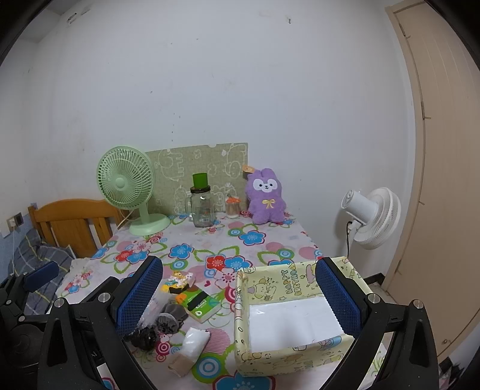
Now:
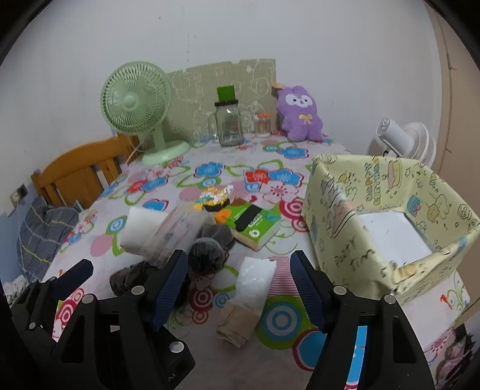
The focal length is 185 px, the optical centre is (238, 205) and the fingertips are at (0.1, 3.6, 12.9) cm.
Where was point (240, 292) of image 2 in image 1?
[184, 347]
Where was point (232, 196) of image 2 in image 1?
[192, 281]
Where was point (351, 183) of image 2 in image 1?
[270, 284]
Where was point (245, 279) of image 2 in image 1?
[187, 340]
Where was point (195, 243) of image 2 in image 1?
[159, 315]
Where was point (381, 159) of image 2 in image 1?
[298, 264]
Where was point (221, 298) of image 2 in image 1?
[174, 349]
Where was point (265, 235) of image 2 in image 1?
[207, 314]
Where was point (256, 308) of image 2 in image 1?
[192, 357]
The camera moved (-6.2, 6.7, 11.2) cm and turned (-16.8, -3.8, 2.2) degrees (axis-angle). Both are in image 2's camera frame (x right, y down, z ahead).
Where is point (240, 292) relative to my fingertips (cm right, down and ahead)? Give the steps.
In image 1: (184, 347)
Lens distortion: too large to triangulate
Depth ≈ 16.0 cm
Right of the camera ≈ 0.2 cm
Down from the camera ≈ 8.1 cm
Offset = (right, down, depth) − fingertips = (0.2, 8.1, 16.0) − (0.1, 3.6, 12.9) = (0.1, 4.5, 3.1) cm
Would closing now pinch that exact spot? no
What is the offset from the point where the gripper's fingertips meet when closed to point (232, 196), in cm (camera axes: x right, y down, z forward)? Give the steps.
In image 1: (192, 281)
Lens distortion: too large to triangulate
Depth ≈ 29.8 cm
Right of the camera = (x − centre x) × depth / focal length = (232 − 238) × 29.8 / 185 = -1.0 cm
Down from the camera = (y − centre y) × depth / focal length = (196 − 205) × 29.8 / 185 = -1.4 cm
Offset = (right, down, depth) − fingertips = (-1.0, -1.4, 29.8) − (0.1, 3.6, 12.9) = (-1.1, -5.0, 16.9) cm
Would closing now pinch that exact spot? no
